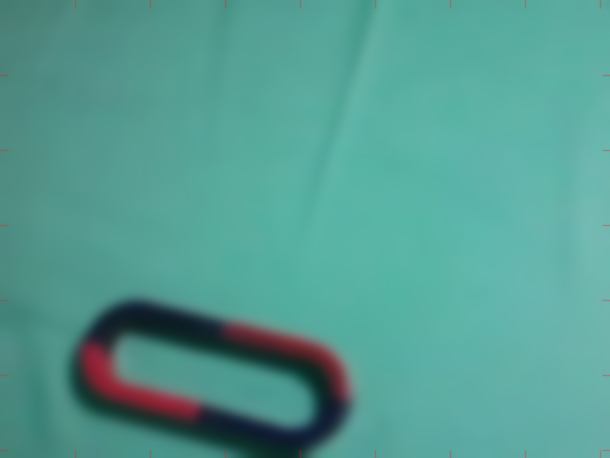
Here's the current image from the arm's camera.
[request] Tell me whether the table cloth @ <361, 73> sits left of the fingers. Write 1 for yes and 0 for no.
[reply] 0
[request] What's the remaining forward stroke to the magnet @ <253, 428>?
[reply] 10.8 inches.
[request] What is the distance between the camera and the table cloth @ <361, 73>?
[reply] 20.4 inches.
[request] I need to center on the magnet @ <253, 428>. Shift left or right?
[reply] Left.
